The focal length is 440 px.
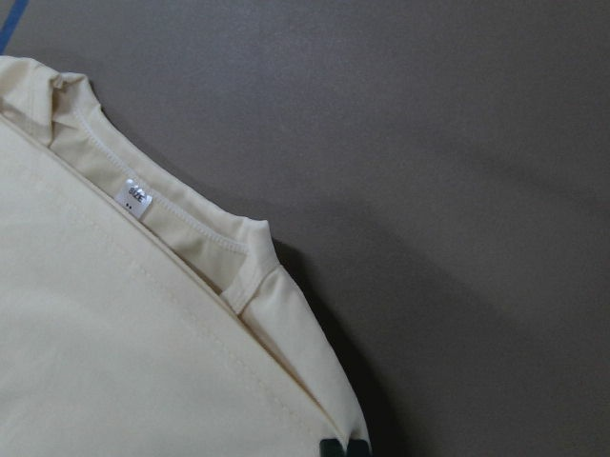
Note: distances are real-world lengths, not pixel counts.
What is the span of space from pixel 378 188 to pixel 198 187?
0.091 meters

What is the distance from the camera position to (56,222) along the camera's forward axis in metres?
0.241

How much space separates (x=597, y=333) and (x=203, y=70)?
0.210 meters

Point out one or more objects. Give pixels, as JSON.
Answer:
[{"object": "shoulder", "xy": [342, 447]}]

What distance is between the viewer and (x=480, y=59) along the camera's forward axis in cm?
18.3

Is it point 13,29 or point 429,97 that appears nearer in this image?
point 429,97

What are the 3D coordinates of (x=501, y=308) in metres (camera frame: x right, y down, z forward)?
(0.078, 0.033, 0.175)

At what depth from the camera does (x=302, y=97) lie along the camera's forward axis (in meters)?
0.207

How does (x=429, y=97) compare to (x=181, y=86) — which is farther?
(x=181, y=86)

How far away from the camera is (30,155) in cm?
25.0

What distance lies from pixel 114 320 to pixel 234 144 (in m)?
0.105

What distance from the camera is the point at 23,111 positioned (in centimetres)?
24.7

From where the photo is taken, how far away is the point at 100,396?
0.710ft

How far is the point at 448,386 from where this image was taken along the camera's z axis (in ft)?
0.591

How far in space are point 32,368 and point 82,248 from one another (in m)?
0.070

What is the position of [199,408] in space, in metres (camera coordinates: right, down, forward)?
(-0.047, 0.080, 0.193)

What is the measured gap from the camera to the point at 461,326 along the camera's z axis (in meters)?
0.180

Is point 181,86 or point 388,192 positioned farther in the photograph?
point 181,86
